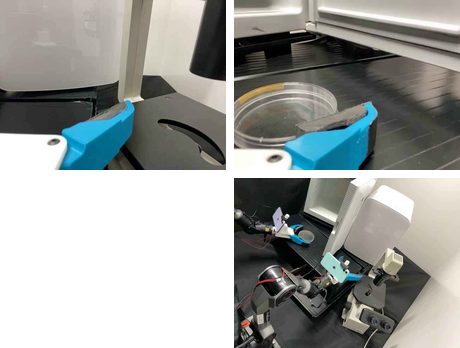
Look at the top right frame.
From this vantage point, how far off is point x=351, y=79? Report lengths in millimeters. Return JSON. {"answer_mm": 299}
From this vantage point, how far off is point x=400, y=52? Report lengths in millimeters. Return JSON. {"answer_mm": 276}
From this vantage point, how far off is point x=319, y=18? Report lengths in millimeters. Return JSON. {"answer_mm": 399}
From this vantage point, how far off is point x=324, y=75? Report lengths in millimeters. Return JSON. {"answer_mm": 309}
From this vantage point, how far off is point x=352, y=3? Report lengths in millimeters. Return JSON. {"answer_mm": 327}
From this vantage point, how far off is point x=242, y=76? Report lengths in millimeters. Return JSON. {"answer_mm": 291}
